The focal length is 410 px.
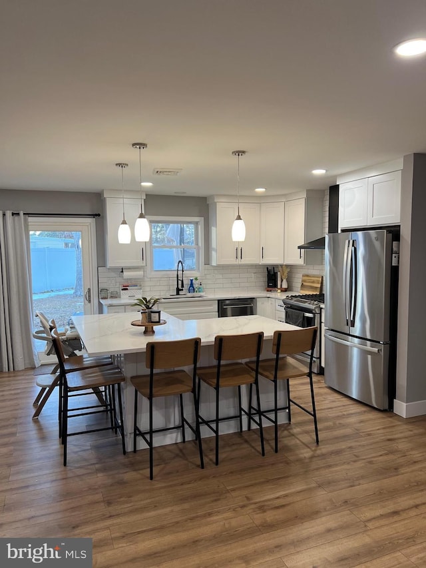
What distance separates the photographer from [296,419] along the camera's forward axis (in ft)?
12.9

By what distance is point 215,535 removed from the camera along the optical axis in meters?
2.32

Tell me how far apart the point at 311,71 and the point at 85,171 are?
119 inches

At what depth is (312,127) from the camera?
2.83m

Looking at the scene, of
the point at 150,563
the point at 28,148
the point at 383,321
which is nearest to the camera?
the point at 150,563

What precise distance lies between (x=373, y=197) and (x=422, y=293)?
3.57 ft

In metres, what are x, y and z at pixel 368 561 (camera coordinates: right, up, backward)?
(0.80, -1.43, -2.11)

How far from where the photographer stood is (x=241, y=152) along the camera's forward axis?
352 centimetres

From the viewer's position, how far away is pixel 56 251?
589 centimetres

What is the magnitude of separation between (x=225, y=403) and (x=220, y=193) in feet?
11.4

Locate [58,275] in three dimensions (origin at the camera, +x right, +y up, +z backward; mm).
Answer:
(-2235, 126, -5938)

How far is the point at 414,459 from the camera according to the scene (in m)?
3.14

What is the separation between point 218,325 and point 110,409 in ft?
4.03

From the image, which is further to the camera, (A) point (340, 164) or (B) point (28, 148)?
(A) point (340, 164)

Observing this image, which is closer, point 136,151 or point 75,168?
point 136,151

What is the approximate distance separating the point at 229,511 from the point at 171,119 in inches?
98.4

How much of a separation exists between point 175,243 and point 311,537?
4.83 metres

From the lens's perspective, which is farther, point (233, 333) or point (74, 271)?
point (74, 271)

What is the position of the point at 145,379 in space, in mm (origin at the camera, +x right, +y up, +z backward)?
(-531, -748, -3219)

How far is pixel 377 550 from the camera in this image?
2189mm

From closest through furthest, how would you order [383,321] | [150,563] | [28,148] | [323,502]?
[150,563] < [323,502] < [28,148] < [383,321]

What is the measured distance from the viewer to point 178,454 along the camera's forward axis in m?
3.25

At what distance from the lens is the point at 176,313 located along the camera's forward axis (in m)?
5.97
